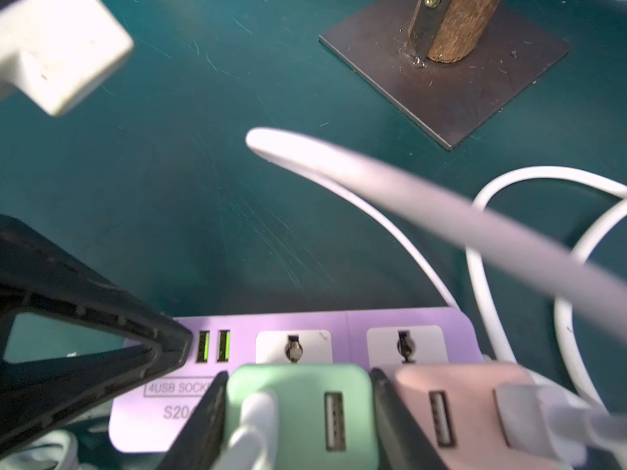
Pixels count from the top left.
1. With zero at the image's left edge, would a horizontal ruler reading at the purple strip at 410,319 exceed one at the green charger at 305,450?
yes
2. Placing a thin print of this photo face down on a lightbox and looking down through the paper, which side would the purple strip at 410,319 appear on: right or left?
left
